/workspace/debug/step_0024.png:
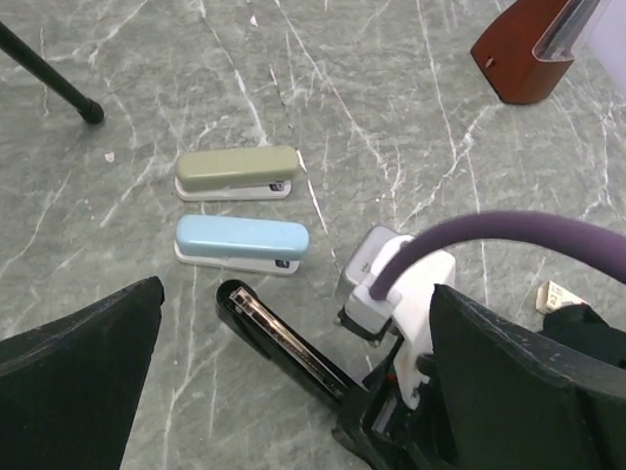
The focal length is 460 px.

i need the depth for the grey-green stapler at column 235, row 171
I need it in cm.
Maybe 38.7 cm.

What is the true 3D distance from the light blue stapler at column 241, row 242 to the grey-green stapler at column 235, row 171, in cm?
Best guess: 6.6 cm.

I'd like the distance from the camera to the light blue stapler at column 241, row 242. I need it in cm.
36.0 cm, roughly.

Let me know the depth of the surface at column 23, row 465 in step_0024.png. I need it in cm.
The surface at column 23, row 465 in step_0024.png sits about 7.9 cm away.

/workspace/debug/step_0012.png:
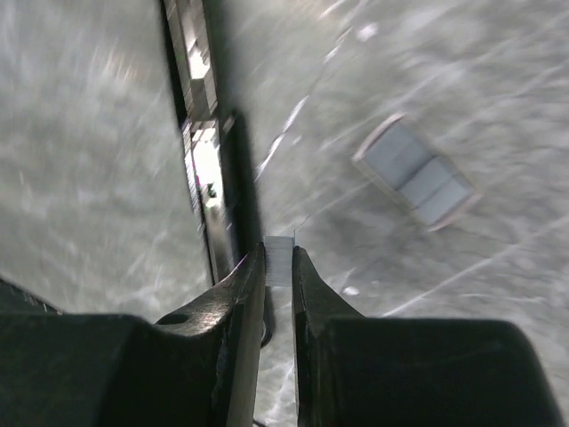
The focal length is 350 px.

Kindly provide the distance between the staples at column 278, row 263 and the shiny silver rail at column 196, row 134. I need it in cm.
Roughly 7.1 cm in a straight line.

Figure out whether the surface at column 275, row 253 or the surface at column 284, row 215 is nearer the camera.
The surface at column 275, row 253 is closest.

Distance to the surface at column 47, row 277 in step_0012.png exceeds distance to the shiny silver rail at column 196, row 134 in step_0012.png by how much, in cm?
7.6 cm more distance.

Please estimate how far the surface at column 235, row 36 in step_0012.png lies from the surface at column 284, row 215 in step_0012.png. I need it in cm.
My estimate is 9.7 cm.

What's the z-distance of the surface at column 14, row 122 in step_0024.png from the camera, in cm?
About 38.9 cm.

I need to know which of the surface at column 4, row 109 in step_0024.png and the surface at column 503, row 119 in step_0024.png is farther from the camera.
The surface at column 503, row 119 in step_0024.png is deeper.

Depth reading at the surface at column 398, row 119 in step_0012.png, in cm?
Roughly 17.6 cm from the viewpoint.

